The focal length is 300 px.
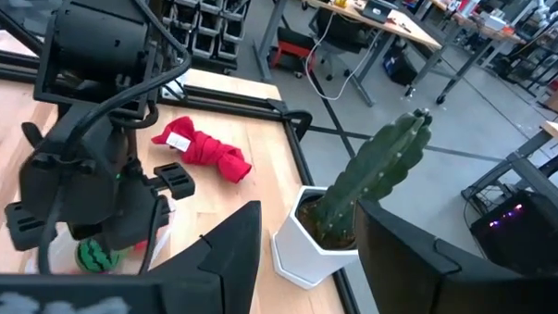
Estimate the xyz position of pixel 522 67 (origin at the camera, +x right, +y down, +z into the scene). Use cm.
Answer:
(436.8, -161.0, 535.3)

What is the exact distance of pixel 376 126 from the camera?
2882 mm

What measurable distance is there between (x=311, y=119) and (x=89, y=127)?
72.5 cm

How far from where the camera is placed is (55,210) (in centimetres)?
20.8

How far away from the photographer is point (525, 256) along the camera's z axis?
6.372 feet

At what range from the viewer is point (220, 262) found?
6.1cm

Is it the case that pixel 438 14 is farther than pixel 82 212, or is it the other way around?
pixel 438 14

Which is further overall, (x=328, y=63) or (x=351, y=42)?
(x=328, y=63)

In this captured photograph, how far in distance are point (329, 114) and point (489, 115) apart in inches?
121.67

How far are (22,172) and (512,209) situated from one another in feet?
8.54

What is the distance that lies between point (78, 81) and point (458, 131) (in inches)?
159.00

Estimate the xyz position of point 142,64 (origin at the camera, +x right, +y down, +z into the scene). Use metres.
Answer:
(-0.112, -0.076, 0.246)

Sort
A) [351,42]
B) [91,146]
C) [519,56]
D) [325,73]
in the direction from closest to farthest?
[91,146], [351,42], [325,73], [519,56]

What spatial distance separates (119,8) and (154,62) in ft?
0.16

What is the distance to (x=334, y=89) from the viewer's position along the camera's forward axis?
122.70 inches

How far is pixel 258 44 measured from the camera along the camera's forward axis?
3.12 meters

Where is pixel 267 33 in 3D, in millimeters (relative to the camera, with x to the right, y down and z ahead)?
(-101, -1117, 2727)

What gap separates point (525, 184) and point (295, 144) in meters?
2.44

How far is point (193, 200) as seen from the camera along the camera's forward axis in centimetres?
58.0

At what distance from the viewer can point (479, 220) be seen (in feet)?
7.40

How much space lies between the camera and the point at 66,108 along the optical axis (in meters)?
0.23

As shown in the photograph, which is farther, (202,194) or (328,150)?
(328,150)

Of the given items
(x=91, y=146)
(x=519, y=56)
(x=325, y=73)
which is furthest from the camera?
(x=519, y=56)
